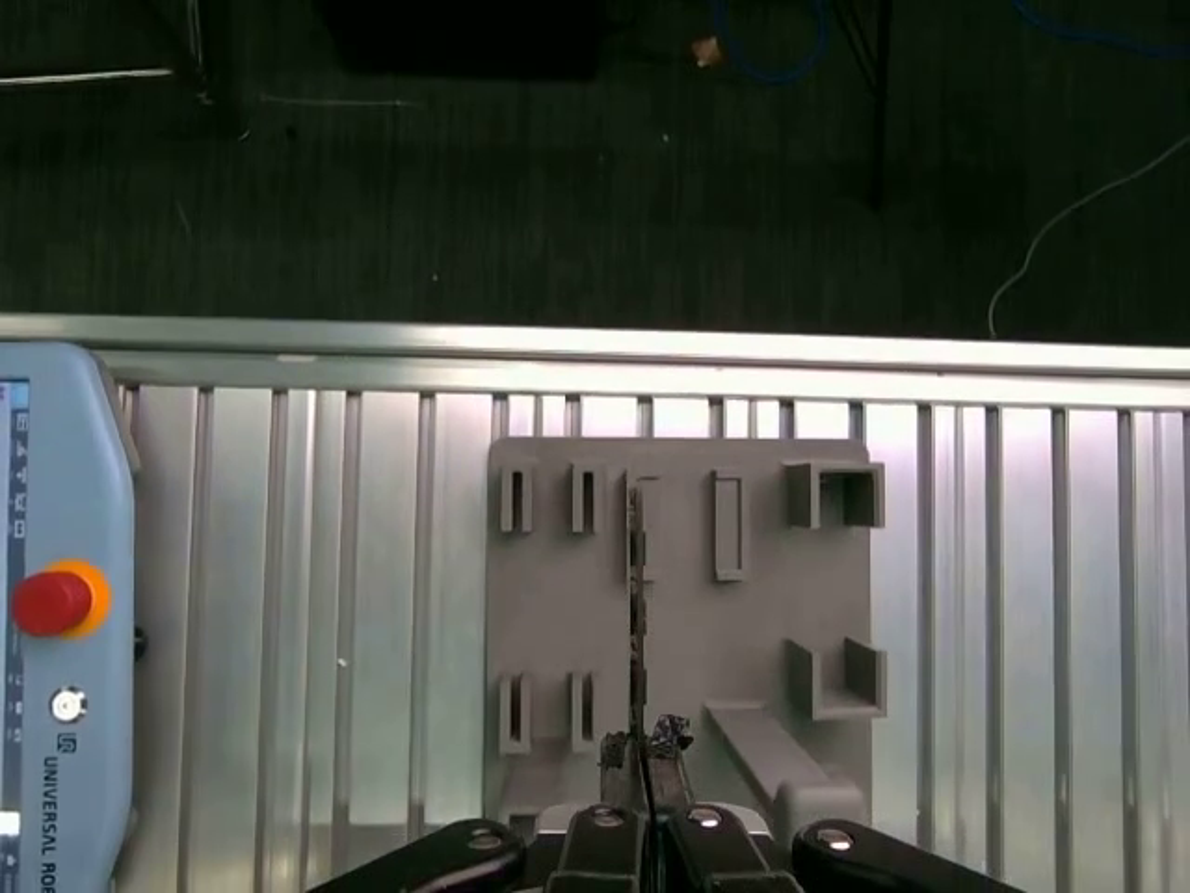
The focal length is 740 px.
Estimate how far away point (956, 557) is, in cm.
41.1
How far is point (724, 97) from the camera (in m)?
1.265
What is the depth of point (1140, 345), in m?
1.295
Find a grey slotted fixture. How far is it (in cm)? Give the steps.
Position in the image: (757, 525)
Edges: (487, 635), (866, 638)
Apparent span = √((866 - 487)² + (638 - 635)²) = 379 px
Physical span ≈ 20.5 cm
Depth = focal length × physical span / apparent span = 740 × 20.5 / 379 = 40.0 cm
